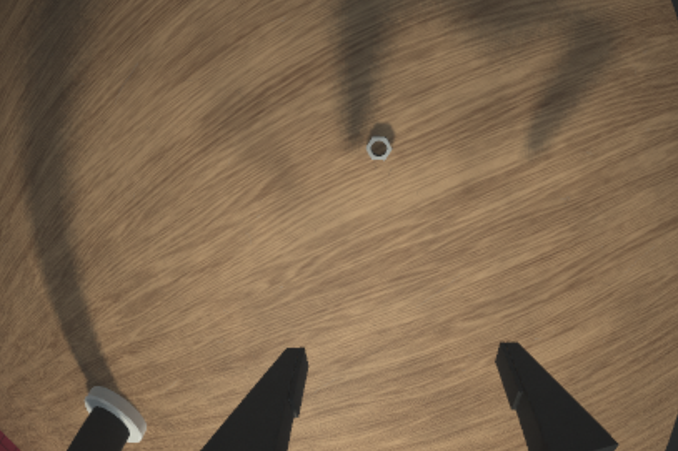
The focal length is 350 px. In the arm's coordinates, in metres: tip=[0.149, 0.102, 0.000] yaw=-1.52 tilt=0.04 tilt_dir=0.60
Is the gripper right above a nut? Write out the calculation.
Nut: pixel (375, 155)
Where the gripper would land: (398, 273)
Gap right in the image ~ -0.013 m
Gap up in the image ~ 0.079 m
Image right, in the arm's axes = (cos(yaw), sin(yaw)) = (cos(-1.52), sin(-1.52)) = (0.051, -0.999)
Image up, in the arm's axes = (-sin(yaw), cos(yaw)) = (0.999, 0.051)
Move = gap right * image right + gap up * image up = -0.013 * (0.051, -0.999) + 0.079 * (0.999, 0.051) = (0.078, 0.017) m
Goal = tip + move = (0.149, 0.102) + (0.078, 0.017) = (0.227, 0.119) m
Distance to move = sqrt(0.078**2 + 0.017**2) = 0.080 m
Lined up (within 0.02 m)? 0.080 >= 0.02, so no
